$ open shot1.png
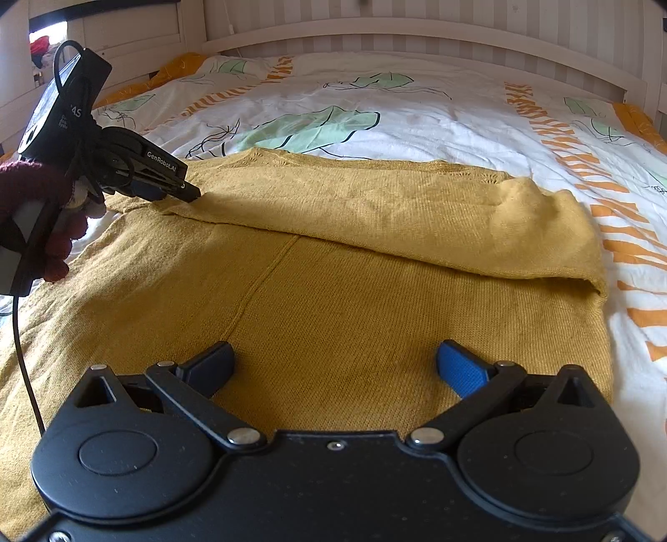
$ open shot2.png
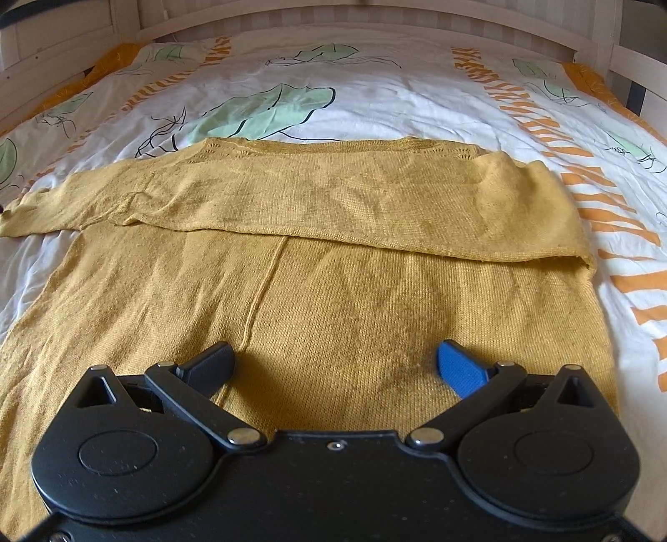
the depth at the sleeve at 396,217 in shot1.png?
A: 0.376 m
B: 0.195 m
B
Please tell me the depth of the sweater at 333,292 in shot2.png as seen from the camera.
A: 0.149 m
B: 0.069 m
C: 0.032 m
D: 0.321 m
A
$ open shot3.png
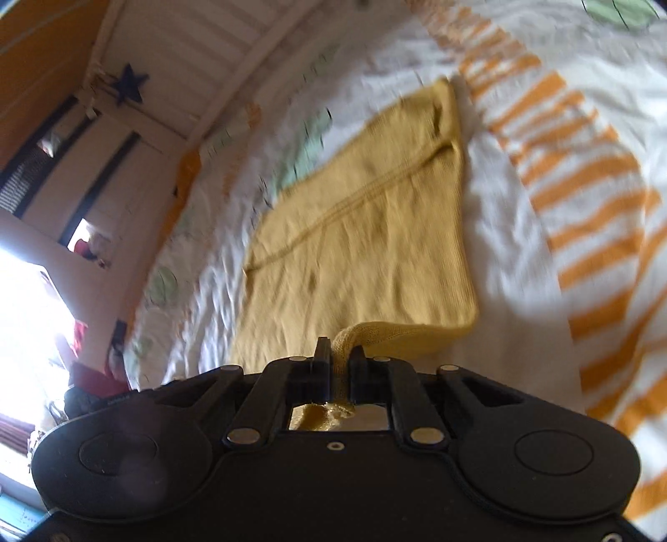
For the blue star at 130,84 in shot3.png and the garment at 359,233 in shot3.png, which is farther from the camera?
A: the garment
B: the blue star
B
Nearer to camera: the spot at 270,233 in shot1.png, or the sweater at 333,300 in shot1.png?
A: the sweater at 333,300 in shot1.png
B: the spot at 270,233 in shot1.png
A
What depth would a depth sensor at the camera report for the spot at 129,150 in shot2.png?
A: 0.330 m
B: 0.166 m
A
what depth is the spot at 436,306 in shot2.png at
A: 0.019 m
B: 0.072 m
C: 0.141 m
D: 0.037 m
C
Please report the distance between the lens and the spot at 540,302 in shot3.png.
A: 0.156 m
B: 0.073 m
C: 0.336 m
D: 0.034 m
A
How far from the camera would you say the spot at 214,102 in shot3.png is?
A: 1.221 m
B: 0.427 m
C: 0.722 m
A
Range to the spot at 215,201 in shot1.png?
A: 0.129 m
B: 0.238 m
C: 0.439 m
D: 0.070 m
B
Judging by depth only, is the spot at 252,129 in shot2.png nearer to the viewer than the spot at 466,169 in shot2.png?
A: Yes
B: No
B
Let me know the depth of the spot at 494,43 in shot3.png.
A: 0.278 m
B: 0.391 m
A
